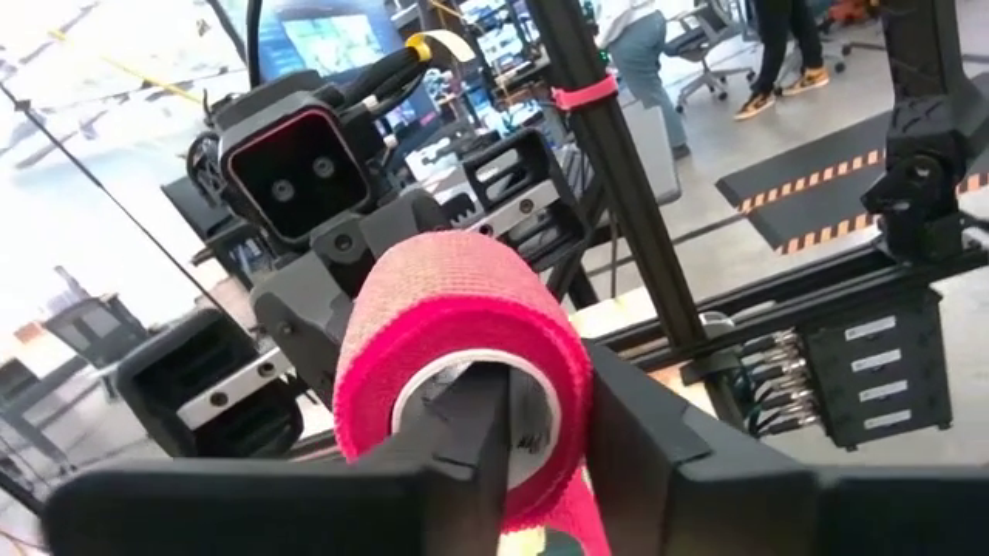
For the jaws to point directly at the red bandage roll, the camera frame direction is up.
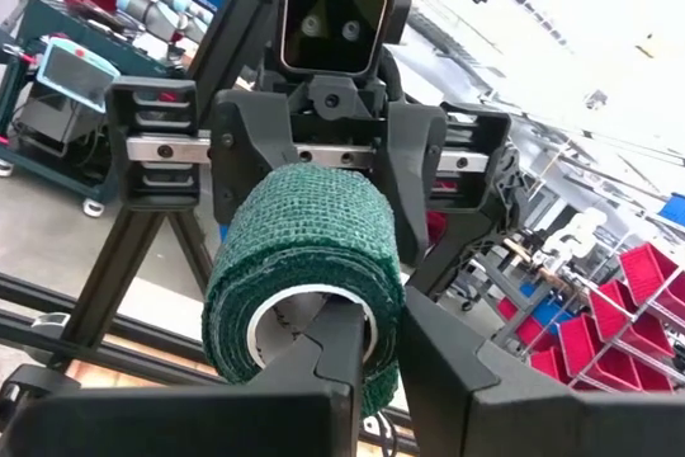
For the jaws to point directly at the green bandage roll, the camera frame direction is up.
